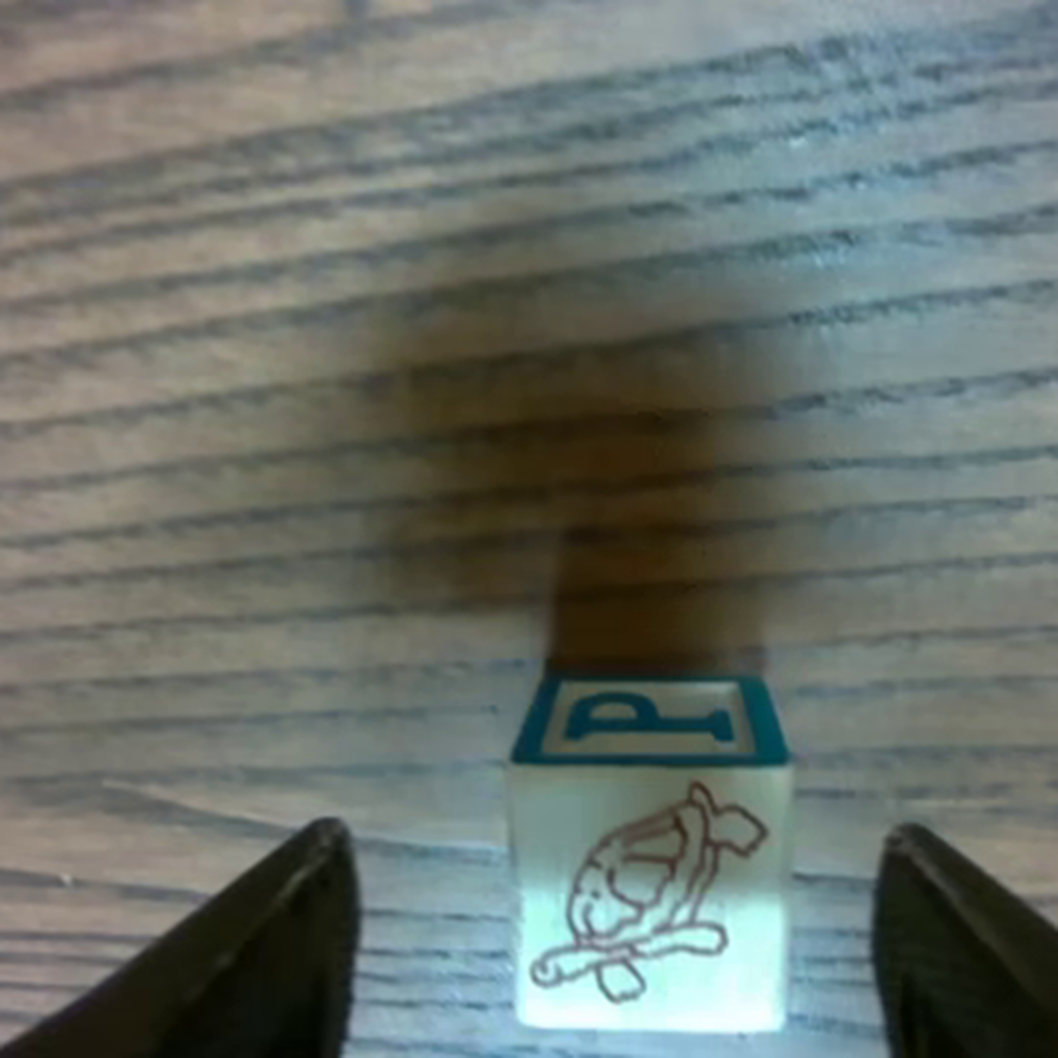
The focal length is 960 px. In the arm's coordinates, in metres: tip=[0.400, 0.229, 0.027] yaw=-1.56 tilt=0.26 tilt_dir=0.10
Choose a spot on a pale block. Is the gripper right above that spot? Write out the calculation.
Pale block: pixel (650, 765)
Going straight down, the gripper lands at: (610, 862)
Gap right in the picture ≈ 0.003 m
Gap up in the picture ≈ 0.011 m
Picture right, in the arm's axes = (cos(yaw), sin(yaw)) = (cos(-1.56), sin(-1.56)) = (0.011, -1.000)
Picture up, in the arm's axes = (-sin(yaw), cos(yaw)) = (1.000, 0.011)
Move = gap right · picture right + gap up · picture up = 0.003 · (0.011, -1.000) + 0.011 · (1.000, 0.011) = (0.011, -0.003) m
New position = tip + move = (0.400, 0.229) + (0.011, -0.003) = (0.411, 0.226) m
Length of the move = √(0.011² + (-0.003)²) = 0.011 m
Lined up (within 0.02 m)? 0.011 < 0.02, so yes
